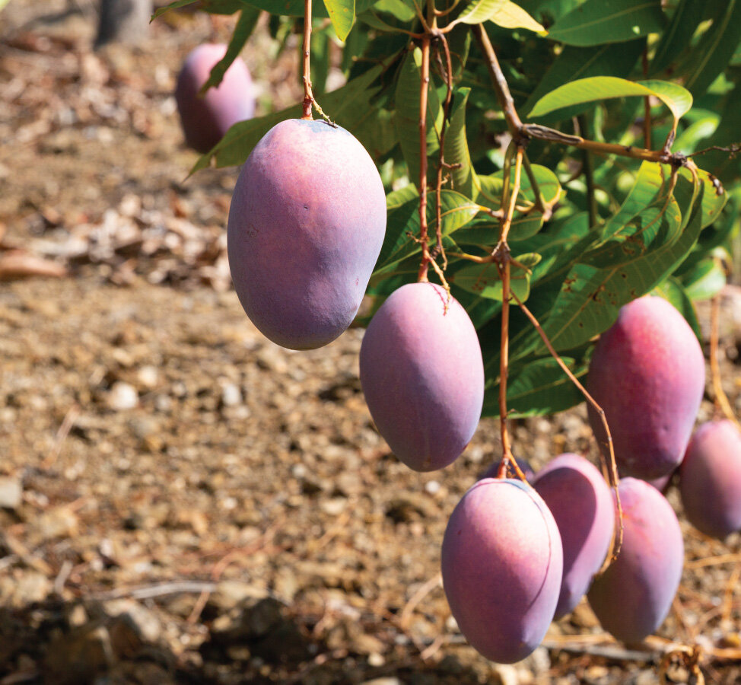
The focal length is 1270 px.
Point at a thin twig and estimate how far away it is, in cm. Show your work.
Location: (603, 418)
Edge pixels: (512, 293), (621, 546)
Size in the image = sqrt((621 - 512)^2 + (546 - 293)^2) = 275 px
Physical size: about 17.2 cm
Depth = focal length * physical size / size in the image = 1270 * 17.2 / 275 = 79.4 cm
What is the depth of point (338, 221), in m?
0.65
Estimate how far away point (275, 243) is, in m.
0.64
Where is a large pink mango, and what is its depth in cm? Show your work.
Location: (305, 230)
Edge pixels: (294, 347), (316, 121)
Size in the image = sqrt((316 - 294)^2 + (347 - 121)^2) = 227 px
Physical size: about 11.6 cm
Depth = focal length * physical size / size in the image = 1270 * 11.6 / 227 = 64.9 cm
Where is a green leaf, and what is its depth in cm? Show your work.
Location: (332, 103)
Edge pixels: (190, 171), (379, 86)
Size in the image = sqrt((379 - 190)^2 + (171 - 86)^2) = 207 px
Physical size: about 14.1 cm
Depth = focal length * physical size / size in the image = 1270 * 14.1 / 207 = 86.5 cm
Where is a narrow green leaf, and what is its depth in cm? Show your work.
Location: (619, 279)
Edge pixels: (537, 348), (701, 191)
Size in the image = sqrt((701 - 537)^2 + (348 - 191)^2) = 227 px
Physical size: about 14.9 cm
Depth = focal length * physical size / size in the image = 1270 * 14.9 / 227 = 83.4 cm
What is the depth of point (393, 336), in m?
0.72
